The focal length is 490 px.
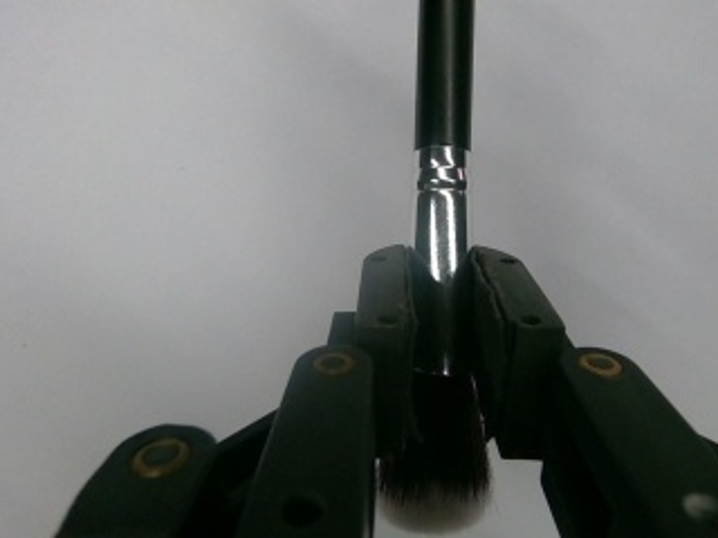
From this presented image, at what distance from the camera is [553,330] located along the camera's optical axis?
7.2cm

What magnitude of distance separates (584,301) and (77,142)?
188mm

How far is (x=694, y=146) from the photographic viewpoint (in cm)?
16.0

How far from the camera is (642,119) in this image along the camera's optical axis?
0.535 ft

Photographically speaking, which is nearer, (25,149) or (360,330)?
(360,330)

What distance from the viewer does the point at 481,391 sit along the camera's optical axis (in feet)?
0.28

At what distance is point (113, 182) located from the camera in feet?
0.59

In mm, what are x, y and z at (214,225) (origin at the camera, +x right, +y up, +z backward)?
(-50, 15, -176)

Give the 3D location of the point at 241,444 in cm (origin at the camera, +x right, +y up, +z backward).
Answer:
(-1.6, -2.3, -6.6)

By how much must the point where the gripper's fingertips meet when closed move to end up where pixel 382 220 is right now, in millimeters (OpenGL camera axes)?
(-9, 23, -59)

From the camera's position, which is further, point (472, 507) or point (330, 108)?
point (330, 108)

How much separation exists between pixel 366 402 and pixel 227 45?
160mm

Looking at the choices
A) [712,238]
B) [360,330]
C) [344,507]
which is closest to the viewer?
[344,507]

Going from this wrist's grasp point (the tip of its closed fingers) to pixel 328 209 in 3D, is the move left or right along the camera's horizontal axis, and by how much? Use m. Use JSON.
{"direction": "left", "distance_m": 0.028}

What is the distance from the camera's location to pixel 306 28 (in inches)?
6.99

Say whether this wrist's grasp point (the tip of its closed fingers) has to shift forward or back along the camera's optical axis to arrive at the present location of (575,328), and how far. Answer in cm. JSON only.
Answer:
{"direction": "forward", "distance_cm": 4.9}

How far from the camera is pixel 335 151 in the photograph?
0.17 metres

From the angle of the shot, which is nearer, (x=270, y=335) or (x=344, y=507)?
(x=344, y=507)

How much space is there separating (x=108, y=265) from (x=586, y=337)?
16.8 cm

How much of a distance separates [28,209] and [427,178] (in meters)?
0.17

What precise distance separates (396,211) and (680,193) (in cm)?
9.9

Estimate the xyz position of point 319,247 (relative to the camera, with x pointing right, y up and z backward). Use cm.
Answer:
(-1.3, 0.7, -17.2)

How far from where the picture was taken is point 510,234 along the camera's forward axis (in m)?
0.17

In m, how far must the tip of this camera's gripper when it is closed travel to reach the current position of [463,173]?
0.04

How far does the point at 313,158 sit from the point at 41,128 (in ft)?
0.33

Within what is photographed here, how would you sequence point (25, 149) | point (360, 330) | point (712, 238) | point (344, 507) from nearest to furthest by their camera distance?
point (344, 507) < point (360, 330) < point (712, 238) < point (25, 149)

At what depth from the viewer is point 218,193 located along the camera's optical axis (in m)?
0.18
